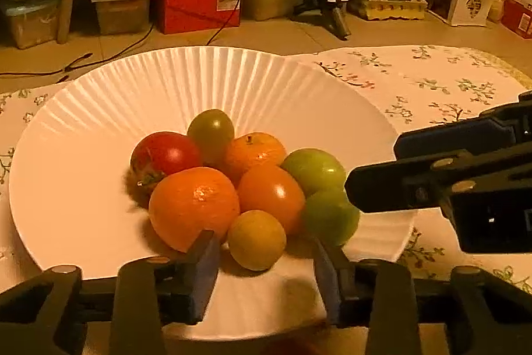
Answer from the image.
Query: which direction does the white fluted plate at x=92, y=152 need to be dragged to reach the dull green-brown fruit at x=210, y=132, right or left?
Result: right
Query: The white fluted plate at x=92, y=152 stays where it is. Does the small yellow fruit at x=256, y=238 need to be moved left or right to reach it?
Result: left
Query: If the dull green-brown fruit at x=210, y=132 marks the destination, how far should the smaller orange at x=256, y=152 travel left/right, up/down and forward/back as the camera sees it? Answer in metres.
Result: left 0.027 metres, then up 0.011 metres, then forward 0.017 metres
